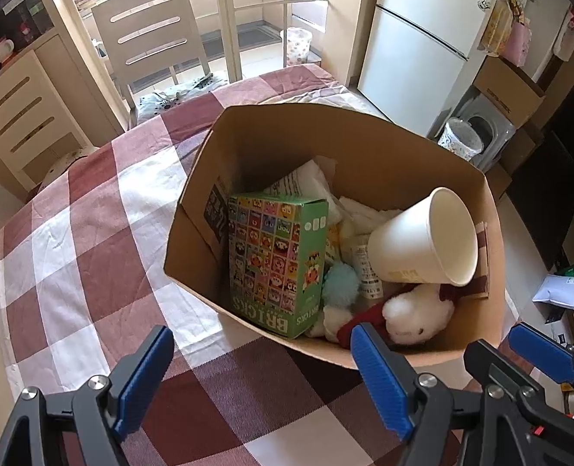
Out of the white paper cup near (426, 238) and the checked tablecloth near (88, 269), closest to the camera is the white paper cup.
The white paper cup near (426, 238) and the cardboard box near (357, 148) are 11.0 cm apart.
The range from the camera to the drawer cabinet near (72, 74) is 61.5 cm.
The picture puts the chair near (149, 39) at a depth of 70.7 cm.
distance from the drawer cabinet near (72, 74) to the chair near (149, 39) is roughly 32.4 cm
